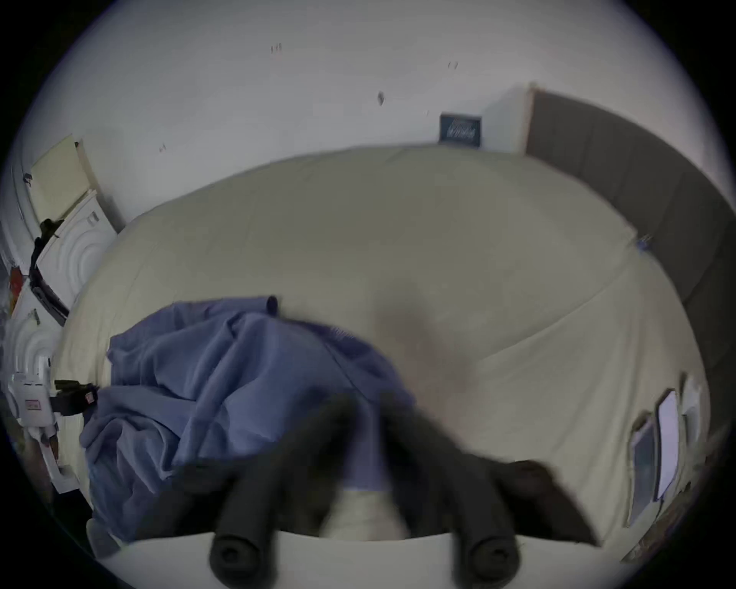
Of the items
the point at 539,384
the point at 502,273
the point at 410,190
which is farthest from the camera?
the point at 410,190

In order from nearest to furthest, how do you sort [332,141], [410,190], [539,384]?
1. [539,384]
2. [410,190]
3. [332,141]

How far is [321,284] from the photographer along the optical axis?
0.18 metres

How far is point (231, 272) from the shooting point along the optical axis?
0.659 feet

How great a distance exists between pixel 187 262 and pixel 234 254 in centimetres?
9.4

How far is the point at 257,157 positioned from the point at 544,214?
0.73 meters

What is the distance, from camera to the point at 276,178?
0.32 meters

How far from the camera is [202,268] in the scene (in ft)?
0.70

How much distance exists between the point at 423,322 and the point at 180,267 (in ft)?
1.02

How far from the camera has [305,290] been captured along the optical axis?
0.576 feet

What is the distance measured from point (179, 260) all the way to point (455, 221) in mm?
367

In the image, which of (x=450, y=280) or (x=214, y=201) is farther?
(x=214, y=201)

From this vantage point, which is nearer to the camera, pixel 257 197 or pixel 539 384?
pixel 539 384

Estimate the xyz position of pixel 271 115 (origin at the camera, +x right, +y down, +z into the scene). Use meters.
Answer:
(-0.356, -0.665, 0.572)

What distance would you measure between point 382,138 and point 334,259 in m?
0.52

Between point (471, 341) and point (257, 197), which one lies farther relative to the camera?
point (257, 197)

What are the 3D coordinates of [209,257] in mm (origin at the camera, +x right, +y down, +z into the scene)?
(-198, -47, 223)

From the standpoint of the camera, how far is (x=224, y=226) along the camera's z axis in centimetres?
25.4

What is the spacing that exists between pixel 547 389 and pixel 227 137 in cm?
111.1

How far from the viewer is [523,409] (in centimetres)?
10.8

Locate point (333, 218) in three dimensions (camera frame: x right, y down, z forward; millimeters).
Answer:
(-37, -82, 223)

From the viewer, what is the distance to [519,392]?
11.4cm

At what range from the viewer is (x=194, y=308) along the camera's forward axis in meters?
0.17
